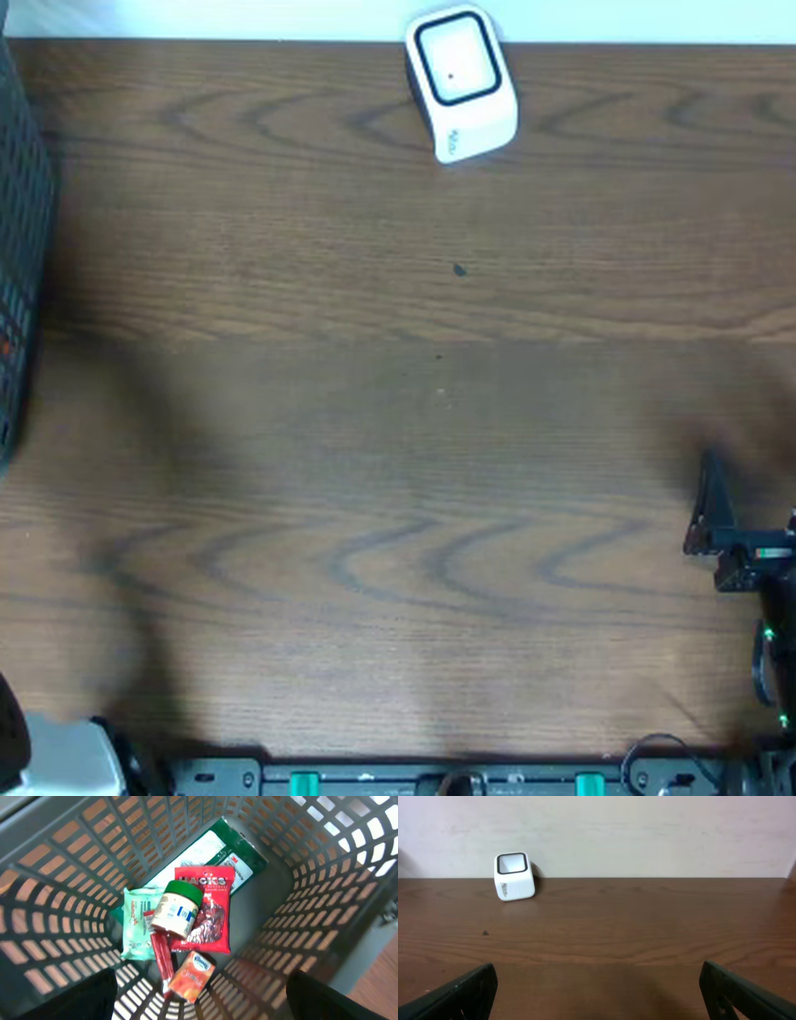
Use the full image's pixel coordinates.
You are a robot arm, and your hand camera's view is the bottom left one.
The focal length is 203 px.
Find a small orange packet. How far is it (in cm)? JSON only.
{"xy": [191, 977], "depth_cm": 34.4}
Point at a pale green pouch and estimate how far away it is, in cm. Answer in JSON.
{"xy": [132, 921], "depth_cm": 35.9}
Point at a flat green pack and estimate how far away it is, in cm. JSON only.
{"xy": [217, 852], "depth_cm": 41.9}
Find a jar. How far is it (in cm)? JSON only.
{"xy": [176, 907], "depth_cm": 31.4}
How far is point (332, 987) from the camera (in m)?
0.157
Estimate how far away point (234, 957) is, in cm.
37.7
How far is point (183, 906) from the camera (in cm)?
31.8
